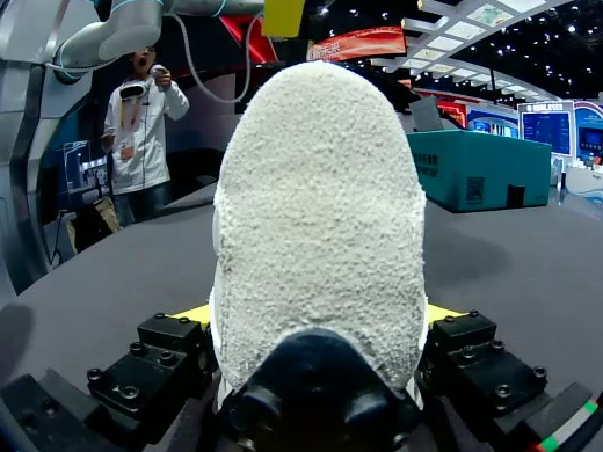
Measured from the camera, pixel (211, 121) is 2400 mm away.
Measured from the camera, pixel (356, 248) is 61 mm away.
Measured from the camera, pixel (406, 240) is 65 mm away.
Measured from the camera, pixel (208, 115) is 2380 mm away.
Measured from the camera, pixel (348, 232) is 62 mm away.
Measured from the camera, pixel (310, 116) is 65 mm away.
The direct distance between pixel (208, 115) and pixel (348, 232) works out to 2819 mm.
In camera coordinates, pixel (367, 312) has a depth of 61 mm.
